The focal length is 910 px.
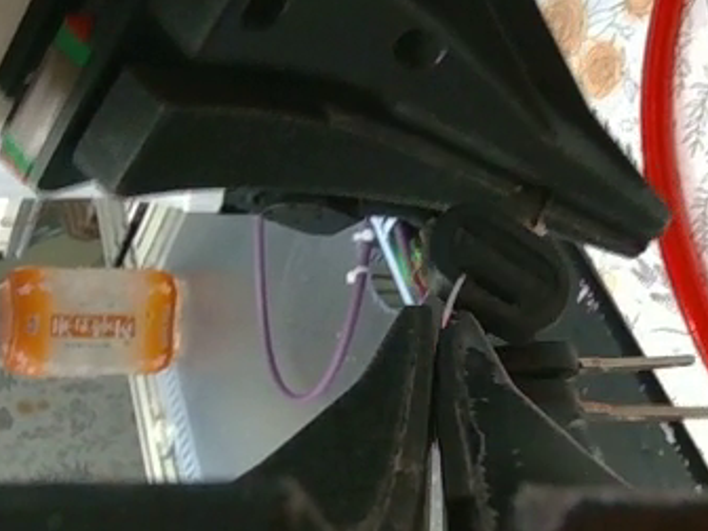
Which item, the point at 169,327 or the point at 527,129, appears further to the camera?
the point at 169,327

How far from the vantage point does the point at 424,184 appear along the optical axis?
0.174 m

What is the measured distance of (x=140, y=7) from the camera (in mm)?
134

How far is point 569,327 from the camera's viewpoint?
17.30 inches

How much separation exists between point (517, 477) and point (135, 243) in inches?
38.04

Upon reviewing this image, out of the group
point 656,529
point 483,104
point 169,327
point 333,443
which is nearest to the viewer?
point 656,529

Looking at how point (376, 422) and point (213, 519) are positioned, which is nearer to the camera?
point (213, 519)

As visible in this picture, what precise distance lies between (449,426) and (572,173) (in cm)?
9.6

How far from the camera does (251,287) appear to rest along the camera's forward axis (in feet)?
2.468

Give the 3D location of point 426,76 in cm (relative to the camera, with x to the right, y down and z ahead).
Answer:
(1.3, -3.3, 15.7)

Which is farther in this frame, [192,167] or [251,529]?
[192,167]

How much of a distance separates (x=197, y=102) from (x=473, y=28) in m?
0.065

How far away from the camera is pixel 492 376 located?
0.109 metres

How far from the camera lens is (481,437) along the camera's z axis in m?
0.091

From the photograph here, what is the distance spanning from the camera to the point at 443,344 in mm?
123

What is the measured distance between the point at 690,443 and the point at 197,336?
54.4 cm

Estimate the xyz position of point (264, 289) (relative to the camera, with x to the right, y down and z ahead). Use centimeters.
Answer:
(-6.8, 1.8, 73.1)

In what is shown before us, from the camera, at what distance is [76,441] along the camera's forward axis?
7.561 feet

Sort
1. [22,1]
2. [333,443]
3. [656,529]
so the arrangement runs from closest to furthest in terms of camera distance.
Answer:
[656,529], [333,443], [22,1]

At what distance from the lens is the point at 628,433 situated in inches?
16.05

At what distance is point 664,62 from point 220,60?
29.5 cm

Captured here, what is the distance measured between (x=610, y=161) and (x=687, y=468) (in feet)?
0.778

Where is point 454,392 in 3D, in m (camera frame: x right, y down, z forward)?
(0.012, 0.014, 0.104)
